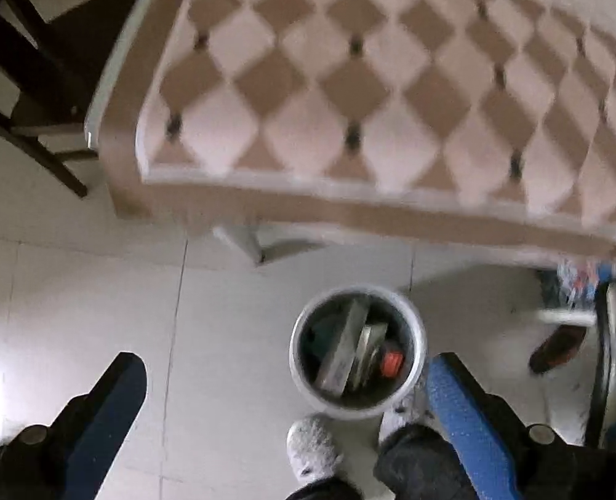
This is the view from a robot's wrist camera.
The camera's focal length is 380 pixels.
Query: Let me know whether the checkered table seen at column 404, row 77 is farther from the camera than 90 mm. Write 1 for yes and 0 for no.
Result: 1
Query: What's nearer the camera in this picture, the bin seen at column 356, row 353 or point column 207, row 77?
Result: Point column 207, row 77
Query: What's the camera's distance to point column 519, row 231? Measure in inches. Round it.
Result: 10 in
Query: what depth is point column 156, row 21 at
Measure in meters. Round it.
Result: 0.24 m
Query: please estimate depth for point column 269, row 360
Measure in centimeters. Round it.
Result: 87 cm
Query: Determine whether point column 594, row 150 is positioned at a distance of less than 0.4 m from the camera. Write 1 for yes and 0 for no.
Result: 1
